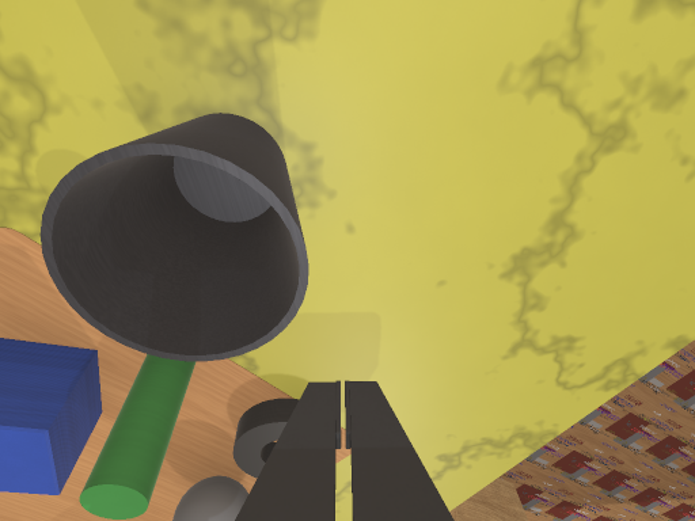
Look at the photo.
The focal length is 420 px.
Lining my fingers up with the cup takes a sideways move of 7.1 cm left.
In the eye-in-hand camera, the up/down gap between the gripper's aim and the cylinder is 9.1 cm down.
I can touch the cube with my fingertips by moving 15.0 cm left, 9.3 cm down and 6.9 cm forward.
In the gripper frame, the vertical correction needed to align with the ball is 21.1 cm down.
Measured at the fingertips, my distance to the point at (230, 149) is 7.5 cm.
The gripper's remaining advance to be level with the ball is 9.0 cm.
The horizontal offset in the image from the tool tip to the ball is 9.1 cm left.
